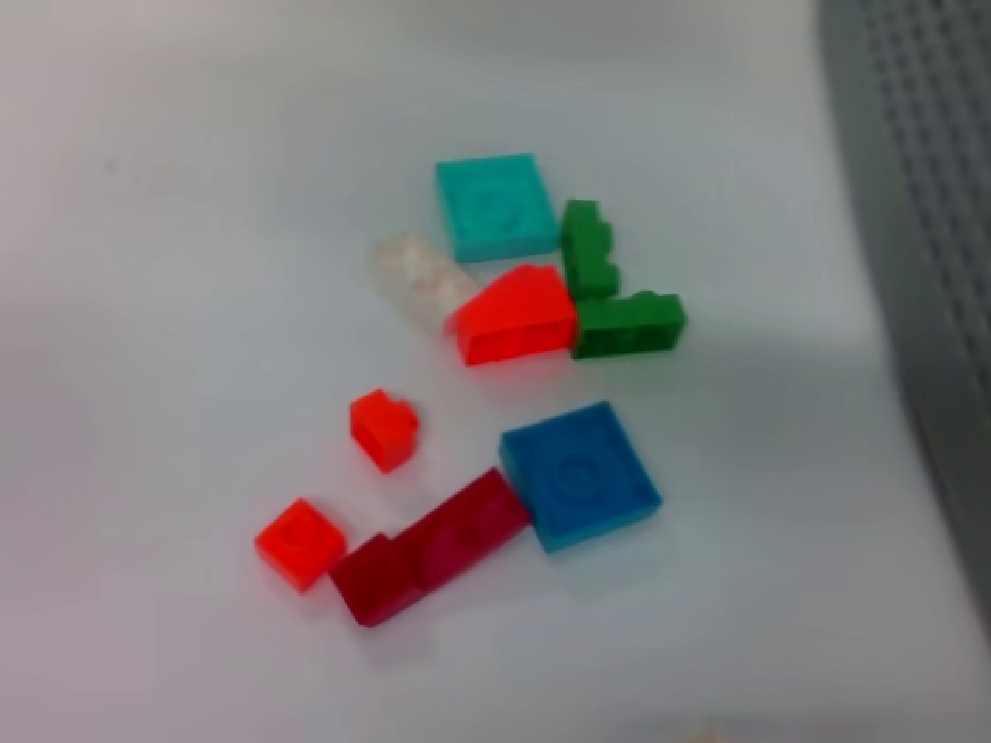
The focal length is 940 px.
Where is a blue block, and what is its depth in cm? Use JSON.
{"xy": [579, 472], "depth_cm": 23.9}
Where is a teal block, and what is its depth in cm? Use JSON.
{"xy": [496, 205], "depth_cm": 28.1}
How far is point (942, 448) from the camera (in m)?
0.255
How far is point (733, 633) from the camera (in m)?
0.234
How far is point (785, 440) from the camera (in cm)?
26.5
